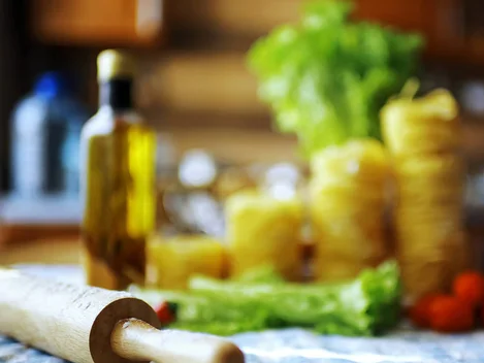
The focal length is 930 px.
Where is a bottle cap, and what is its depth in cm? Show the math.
Location: (115, 65)
Endpoints: (97, 65), (134, 65)
Apparent size = 134 - 97 = 37 px
Actual size ≈ 3.8 cm
Distance from the camera = focal length × actual size / apparent size = 930 × 3.8 / 37 = 95.5 cm
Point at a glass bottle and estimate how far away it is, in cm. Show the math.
Location: (116, 180)
Endpoints: (116, 288), (118, 51)
Apparent size = √((118 - 116)² + (288 - 51)²) = 237 px
Actual size ≈ 24.9 cm
Distance from the camera = focal length × actual size / apparent size = 930 × 24.9 / 237 = 97.7 cm
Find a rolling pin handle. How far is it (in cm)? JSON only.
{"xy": [180, 351], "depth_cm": 68.4}
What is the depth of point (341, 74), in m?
1.203
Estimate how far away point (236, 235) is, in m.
1.051
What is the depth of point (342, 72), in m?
1.201
